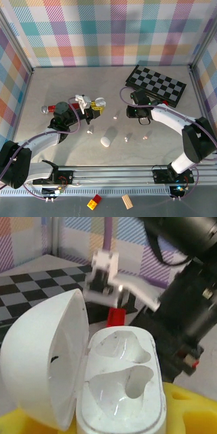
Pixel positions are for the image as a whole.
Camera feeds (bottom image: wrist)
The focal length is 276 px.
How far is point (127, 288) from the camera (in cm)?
26.4
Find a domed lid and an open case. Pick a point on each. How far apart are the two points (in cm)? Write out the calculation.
Domed lid: at (44, 358), depth ~ 5.2 cm
Open case: at (121, 404), depth ~ 6.2 cm
Gap across the image ~ 1.9 cm
Depth gap = 6.2 - 5.2 = 1.0 cm
Distance = sqrt(gap across the image**2 + depth gap**2) = sqrt(1.9**2 + 1.0**2) = 2.1 cm
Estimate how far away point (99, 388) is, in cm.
6.4
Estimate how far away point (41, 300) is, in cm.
50.6
